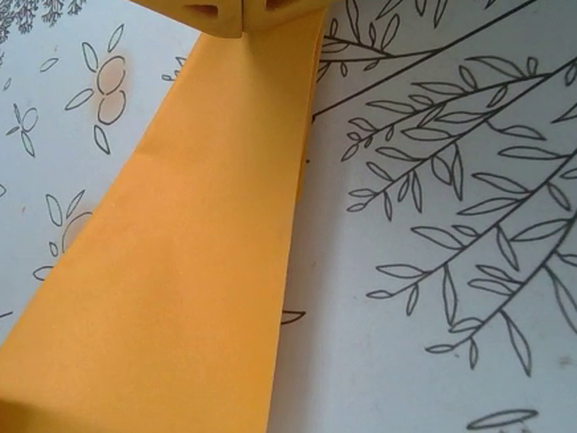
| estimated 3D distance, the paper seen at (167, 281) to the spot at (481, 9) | 62 millimeters. |
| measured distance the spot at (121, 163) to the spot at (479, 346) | 76 millimeters. |
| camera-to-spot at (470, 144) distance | 70 millimeters. |
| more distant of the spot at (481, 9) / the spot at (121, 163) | The spot at (121, 163). |
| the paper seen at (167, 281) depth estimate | 86 millimeters. |
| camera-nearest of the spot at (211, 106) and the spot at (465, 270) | The spot at (465, 270). |
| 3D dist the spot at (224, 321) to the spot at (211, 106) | 38 millimeters. |
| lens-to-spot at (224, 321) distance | 80 millimeters. |
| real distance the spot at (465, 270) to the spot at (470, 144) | 16 millimeters. |
